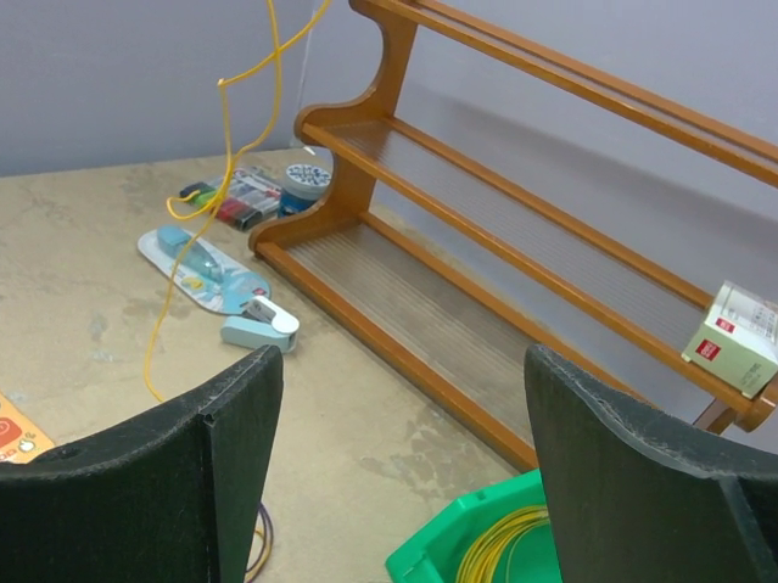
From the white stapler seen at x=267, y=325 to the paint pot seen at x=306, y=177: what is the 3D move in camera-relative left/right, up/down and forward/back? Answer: 0.005 m to the right; 0.177 m up; 0.164 m forward
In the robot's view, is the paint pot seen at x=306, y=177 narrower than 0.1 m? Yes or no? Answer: yes
